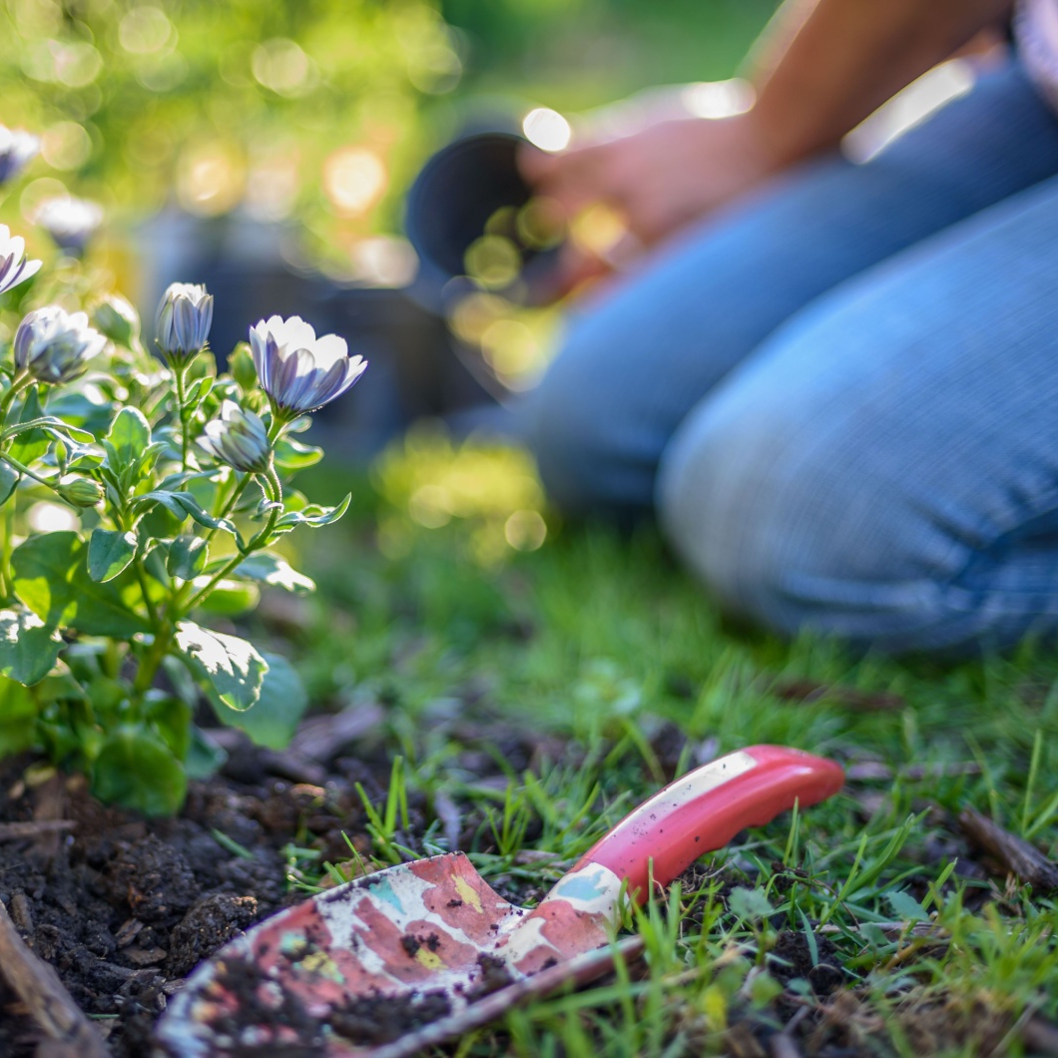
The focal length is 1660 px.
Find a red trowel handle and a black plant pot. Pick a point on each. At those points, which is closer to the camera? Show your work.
Red trowel handle: at (710, 810), depth ≈ 57.1 cm
Black plant pot: at (470, 210), depth ≈ 124.9 cm
Compare the depths: 57.1 < 124.9
Closer: red trowel handle
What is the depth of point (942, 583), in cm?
73.4
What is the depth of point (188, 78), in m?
1.26
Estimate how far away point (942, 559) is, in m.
0.73
